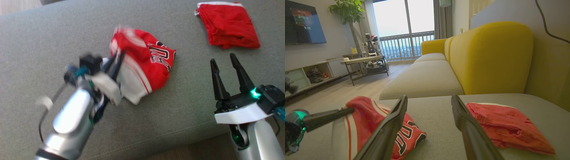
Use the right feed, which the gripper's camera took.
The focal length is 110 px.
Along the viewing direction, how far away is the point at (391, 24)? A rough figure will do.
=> 383 cm
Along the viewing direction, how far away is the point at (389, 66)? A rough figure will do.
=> 365 cm
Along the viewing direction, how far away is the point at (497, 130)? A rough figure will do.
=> 23 cm
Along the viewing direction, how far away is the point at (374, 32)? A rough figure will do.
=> 383 cm
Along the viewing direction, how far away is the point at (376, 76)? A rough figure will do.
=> 260 cm
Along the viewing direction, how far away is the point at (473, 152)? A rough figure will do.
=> 6 cm
